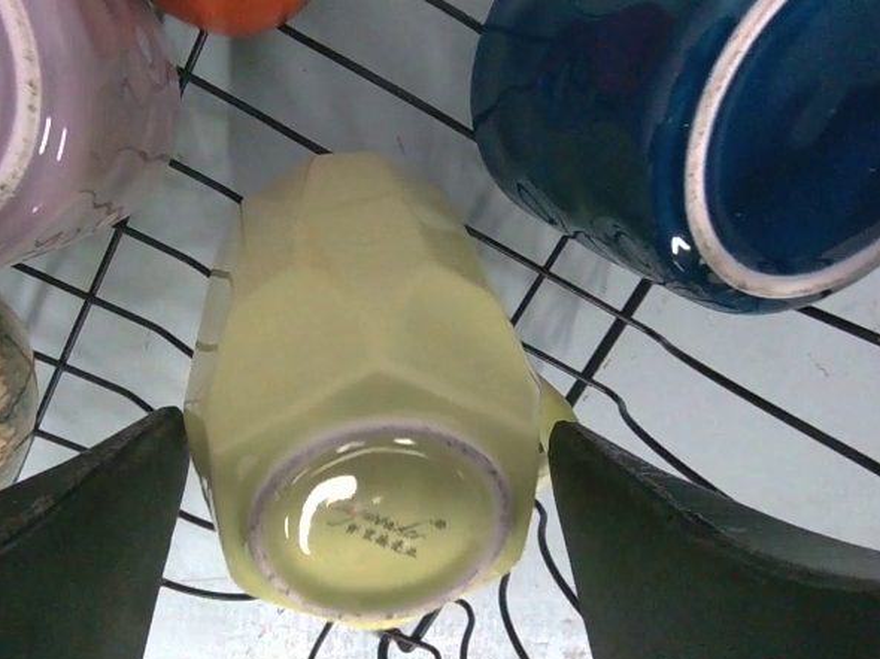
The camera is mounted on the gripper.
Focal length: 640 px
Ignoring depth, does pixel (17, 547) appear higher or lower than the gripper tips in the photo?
Lower

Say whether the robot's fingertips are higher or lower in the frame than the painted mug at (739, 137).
Lower

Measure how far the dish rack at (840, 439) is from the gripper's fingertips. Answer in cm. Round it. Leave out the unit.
25

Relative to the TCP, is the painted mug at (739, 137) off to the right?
Yep

